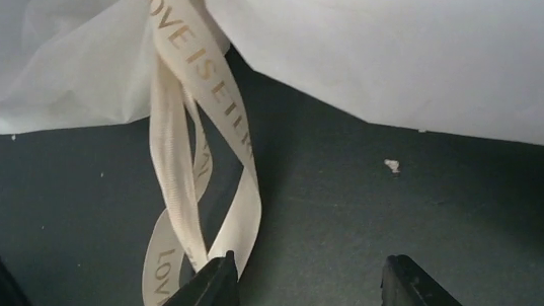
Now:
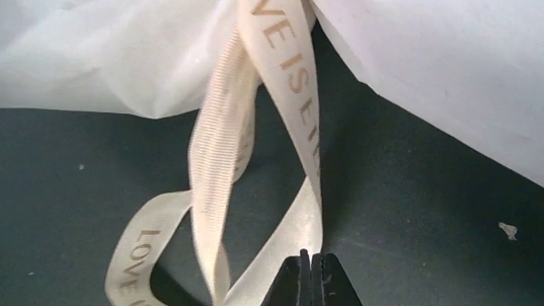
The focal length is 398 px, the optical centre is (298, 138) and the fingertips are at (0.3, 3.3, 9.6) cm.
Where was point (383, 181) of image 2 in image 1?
[305, 147]
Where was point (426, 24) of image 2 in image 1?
[273, 9]
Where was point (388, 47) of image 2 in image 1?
[257, 32]
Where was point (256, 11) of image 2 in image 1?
[162, 25]
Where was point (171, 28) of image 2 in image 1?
[118, 51]
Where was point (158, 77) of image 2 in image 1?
[119, 91]
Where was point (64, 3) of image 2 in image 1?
[43, 46]
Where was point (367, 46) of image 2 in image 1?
[245, 34]
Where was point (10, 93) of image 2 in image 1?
[23, 119]
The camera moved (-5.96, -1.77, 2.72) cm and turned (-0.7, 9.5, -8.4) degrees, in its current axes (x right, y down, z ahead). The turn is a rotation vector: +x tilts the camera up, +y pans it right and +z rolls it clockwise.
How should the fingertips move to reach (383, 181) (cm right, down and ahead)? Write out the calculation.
In image 1: (305, 147)
Lens distortion: small
Corrected for the turn = (305, 147) rotated by (0.7, -9.5, 8.4) degrees = (238, 138)
Disparity in x = 238 − 383 = -145 px
Pixels from centre = 238 − 298 = -60 px
Depth = (focal length × move right − pixels from centre × move ahead) / disparity = (398 × (-5.96) − (-60) × 2.72) / (-145) = (-2372.08 − (-163.2)) / (-145) = -2208.88 / (-145) = 15.2 cm
Right of the camera = (x − centre x) × depth / focal length = (383 − 298) × 15.2 / 398 = 3.2 cm
Down from the camera = (y − centre y) × depth / focal length = (181 − 138) × 15.2 / 398 = 1.6 cm
From the fingertips = (right, down, depth) − fingertips = (3.2, 1.6, 15.2) − (0.3, 3.3, 9.6) = (2.9, -1.7, 5.6) cm
If I closed now, would that point be between the fingertips? no
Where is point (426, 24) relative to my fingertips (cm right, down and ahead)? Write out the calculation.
In image 1: (273, 9)
Lens distortion: small
Corrected for the turn = (273, 9) rotated by (0.7, -9.5, 8.4) degrees = (226, -6)
Disparity in x = 226 − 426 = -200 px
Pixels from centre = 226 − 298 = -72 px
Depth = (focal length × move right − pixels from centre × move ahead) / disparity = (398 × (-5.96) − (-72) × 2.72) / (-200) = (-2372.08 − (-195.84)) / (-200) = -2176.24 / (-200) = 10.9 cm
Right of the camera = (x − centre x) × depth / focal length = (426 − 298) × 10.9 / 398 = 3.5 cm
Down from the camera = (y − centre y) × depth / focal length = (24 − 138) × 10.9 / 398 = -3.1 cm
From the fingertips = (right, down, depth) − fingertips = (3.5, -3.1, 10.9) − (0.3, 3.3, 9.6) = (3.2, -6.4, 1.3) cm
If I closed now, would that point be between the fingertips? no
